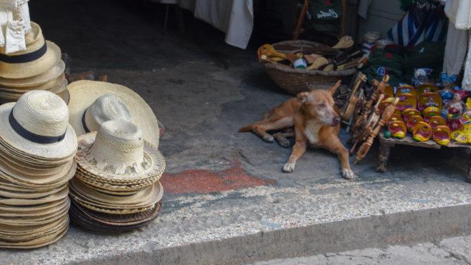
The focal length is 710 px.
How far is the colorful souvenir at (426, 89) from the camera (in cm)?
518.8
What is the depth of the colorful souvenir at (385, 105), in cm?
484.8
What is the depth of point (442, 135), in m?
4.596
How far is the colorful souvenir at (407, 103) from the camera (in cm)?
500.4
